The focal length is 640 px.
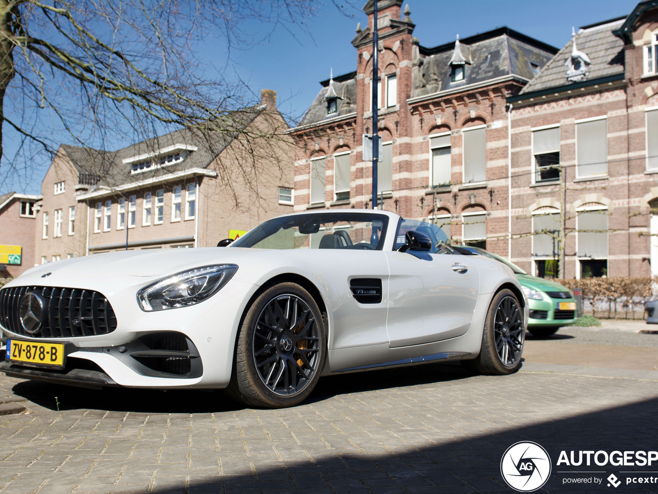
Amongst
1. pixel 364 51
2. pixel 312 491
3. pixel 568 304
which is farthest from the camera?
pixel 364 51

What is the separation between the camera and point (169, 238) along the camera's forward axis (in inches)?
1537

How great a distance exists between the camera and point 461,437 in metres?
3.58

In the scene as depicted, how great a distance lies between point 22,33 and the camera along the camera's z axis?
795 centimetres

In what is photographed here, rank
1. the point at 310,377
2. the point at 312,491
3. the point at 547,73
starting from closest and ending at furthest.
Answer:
the point at 312,491, the point at 310,377, the point at 547,73

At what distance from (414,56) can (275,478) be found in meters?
29.0

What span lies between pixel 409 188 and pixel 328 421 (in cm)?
2553

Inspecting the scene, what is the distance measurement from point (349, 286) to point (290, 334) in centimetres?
66

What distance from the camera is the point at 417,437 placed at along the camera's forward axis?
140 inches

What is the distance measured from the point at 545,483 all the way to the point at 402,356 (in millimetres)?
2285

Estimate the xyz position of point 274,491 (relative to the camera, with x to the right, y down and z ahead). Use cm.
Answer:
(-22, 98, 256)

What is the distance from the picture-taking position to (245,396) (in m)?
4.05

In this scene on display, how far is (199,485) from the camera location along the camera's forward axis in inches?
103

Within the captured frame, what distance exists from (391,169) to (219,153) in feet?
70.1

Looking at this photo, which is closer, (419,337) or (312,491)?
(312,491)

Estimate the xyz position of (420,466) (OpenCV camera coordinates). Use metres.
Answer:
(0.42, 1.02, 2.99)

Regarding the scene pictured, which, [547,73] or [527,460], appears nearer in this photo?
[527,460]

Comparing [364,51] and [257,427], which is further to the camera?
[364,51]

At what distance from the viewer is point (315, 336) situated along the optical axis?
4.41 m

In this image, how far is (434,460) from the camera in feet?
10.1

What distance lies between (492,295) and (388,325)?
5.26ft

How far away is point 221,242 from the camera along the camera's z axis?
5896mm

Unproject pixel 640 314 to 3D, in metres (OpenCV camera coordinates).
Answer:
(8.53, 1.86, 17.77)
